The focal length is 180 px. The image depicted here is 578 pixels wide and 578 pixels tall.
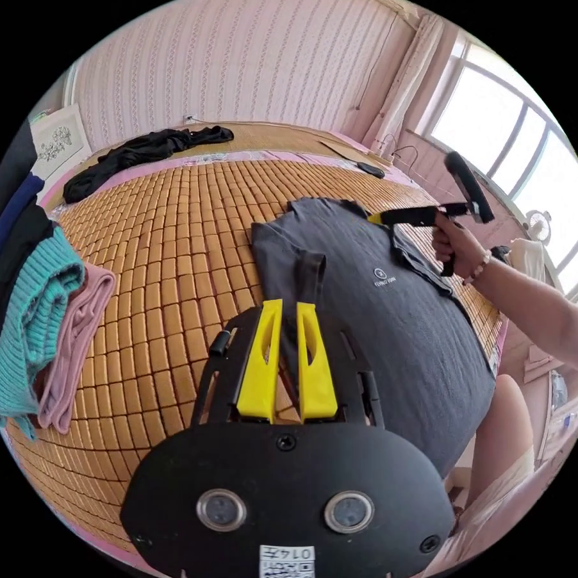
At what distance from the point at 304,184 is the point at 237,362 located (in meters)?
0.50

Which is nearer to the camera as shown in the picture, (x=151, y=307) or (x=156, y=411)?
(x=156, y=411)

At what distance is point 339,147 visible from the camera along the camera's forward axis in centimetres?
88.7

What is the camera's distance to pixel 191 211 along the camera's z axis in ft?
0.99

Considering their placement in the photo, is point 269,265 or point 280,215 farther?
point 280,215

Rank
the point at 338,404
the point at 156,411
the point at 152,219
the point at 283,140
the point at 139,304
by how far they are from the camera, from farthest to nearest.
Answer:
the point at 283,140 → the point at 152,219 → the point at 139,304 → the point at 156,411 → the point at 338,404

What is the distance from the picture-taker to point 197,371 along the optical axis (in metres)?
0.16

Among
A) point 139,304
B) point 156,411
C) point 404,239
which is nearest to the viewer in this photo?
point 156,411

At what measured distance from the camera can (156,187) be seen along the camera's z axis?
1.106ft

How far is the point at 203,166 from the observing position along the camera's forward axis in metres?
0.43

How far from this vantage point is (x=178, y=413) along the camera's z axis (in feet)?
0.44

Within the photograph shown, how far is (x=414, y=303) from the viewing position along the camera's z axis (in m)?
0.29

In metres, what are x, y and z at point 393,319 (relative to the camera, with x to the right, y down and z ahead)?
(0.168, 0.047, 0.256)

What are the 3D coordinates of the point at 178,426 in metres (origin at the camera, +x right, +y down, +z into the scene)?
(-0.113, 0.134, 0.126)

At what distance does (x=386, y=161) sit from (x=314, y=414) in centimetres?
146.4

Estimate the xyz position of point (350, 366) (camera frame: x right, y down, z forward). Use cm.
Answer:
(2.8, 3.5, 7.3)

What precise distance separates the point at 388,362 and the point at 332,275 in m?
0.16

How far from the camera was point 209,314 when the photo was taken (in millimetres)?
203

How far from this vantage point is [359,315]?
0.25 metres

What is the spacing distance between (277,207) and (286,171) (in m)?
0.23

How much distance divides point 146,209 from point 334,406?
44.3 centimetres

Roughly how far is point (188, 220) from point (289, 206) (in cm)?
20.2

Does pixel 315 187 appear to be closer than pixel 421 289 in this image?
No
